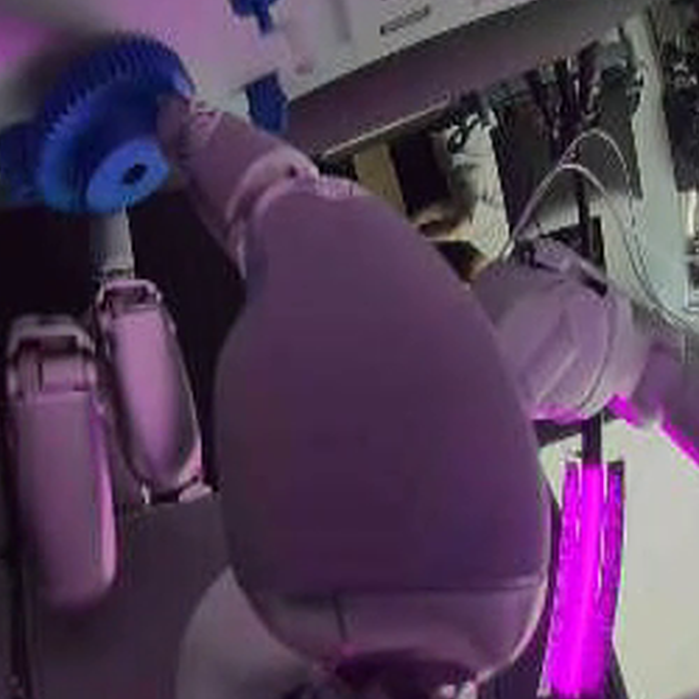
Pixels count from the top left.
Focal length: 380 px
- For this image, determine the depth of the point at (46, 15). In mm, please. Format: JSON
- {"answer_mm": 56}
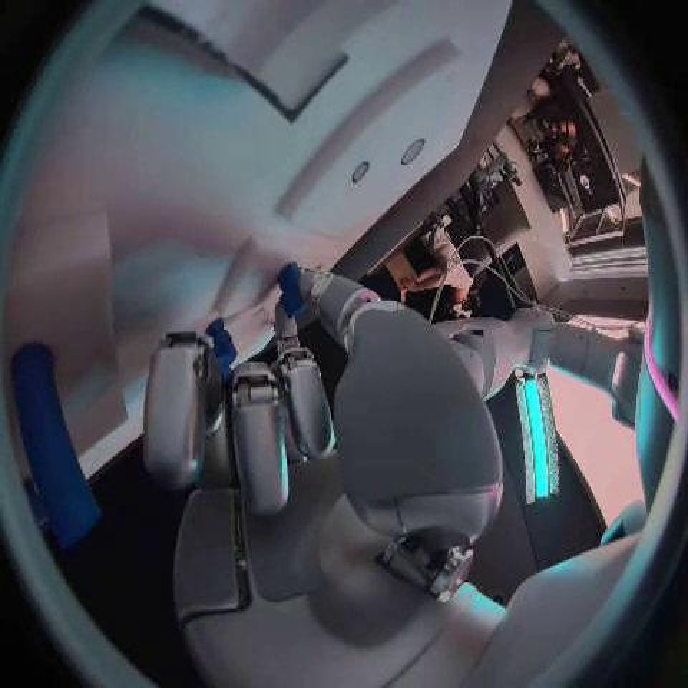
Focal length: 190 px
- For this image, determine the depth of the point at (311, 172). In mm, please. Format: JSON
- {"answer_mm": 76}
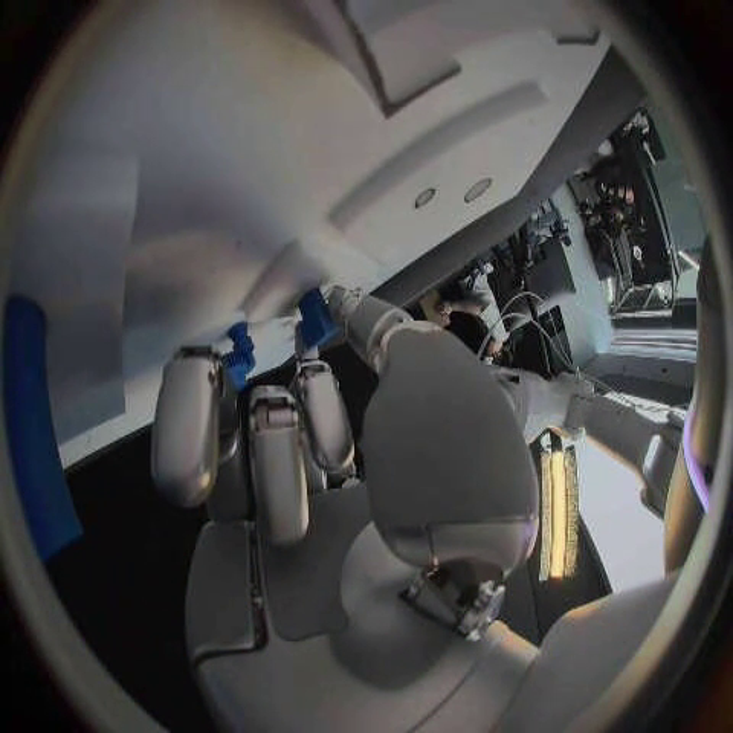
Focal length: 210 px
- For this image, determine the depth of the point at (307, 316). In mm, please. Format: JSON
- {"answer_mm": 135}
